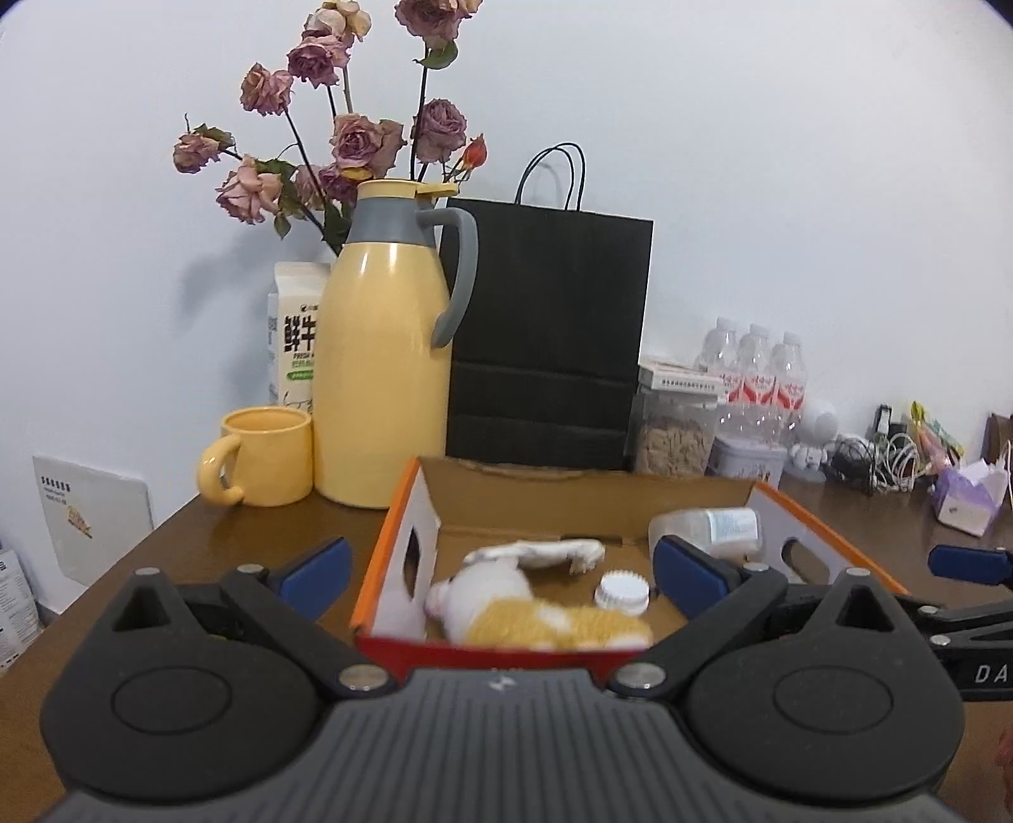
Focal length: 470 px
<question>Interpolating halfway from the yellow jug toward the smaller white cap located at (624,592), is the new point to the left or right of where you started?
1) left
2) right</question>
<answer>2)</answer>
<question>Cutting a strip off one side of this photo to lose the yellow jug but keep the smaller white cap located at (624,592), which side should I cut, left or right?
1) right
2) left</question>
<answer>2)</answer>
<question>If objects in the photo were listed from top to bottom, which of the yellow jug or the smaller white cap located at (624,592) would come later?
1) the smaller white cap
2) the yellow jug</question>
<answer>1)</answer>
